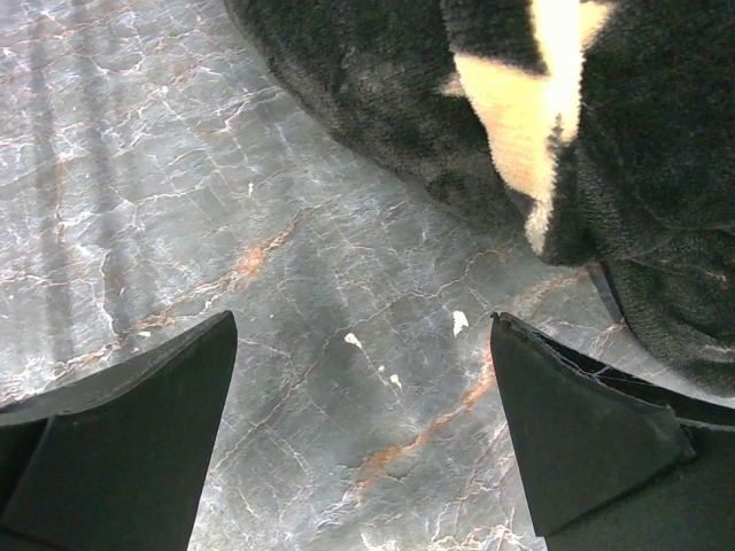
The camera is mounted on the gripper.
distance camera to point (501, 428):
18.4 cm
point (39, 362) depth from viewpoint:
17.6 cm
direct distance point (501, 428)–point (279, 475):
9.1 cm
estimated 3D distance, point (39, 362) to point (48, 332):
1.2 cm
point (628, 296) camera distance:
19.3 cm
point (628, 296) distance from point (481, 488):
10.3 cm
